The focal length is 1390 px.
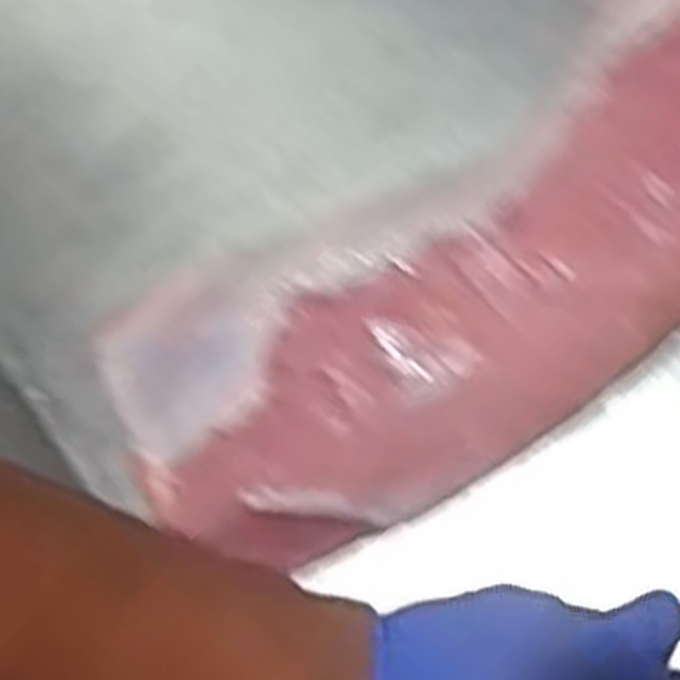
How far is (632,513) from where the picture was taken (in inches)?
24.28

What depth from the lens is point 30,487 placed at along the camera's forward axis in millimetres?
430

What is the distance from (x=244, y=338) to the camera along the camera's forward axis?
60.2cm

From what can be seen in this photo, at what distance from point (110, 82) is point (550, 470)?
296 millimetres

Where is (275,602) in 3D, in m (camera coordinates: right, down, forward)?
(-0.020, 0.086, 0.483)

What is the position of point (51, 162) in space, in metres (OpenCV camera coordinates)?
(-0.141, -0.088, 0.701)

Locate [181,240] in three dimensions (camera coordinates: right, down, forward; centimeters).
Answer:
(-7.5, -4.8, 68.0)

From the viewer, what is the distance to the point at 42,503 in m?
0.433

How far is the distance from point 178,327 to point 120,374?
3.4 centimetres

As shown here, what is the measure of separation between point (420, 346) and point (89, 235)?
0.195m

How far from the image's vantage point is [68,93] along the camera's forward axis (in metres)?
0.714

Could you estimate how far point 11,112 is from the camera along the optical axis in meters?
0.712

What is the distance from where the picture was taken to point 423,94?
2.221ft

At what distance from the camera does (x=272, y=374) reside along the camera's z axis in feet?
1.947

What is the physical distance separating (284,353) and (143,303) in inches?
3.58

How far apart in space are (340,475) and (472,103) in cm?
19.9

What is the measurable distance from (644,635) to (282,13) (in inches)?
14.20

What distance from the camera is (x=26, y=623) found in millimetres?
427
